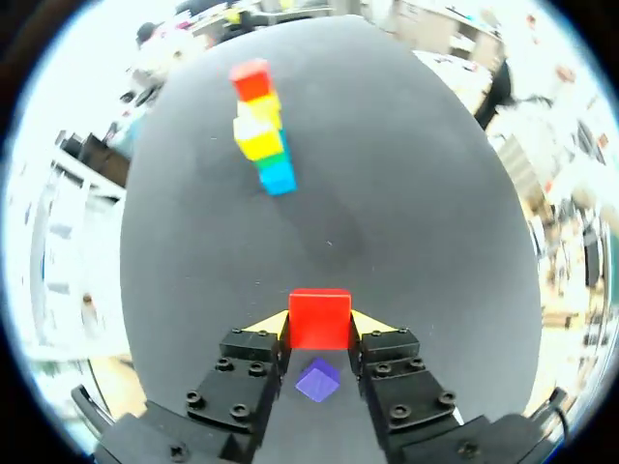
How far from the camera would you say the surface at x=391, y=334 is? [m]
0.082 metres

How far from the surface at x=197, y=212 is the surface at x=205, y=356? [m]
0.185 metres

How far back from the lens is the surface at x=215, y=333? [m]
0.196 metres

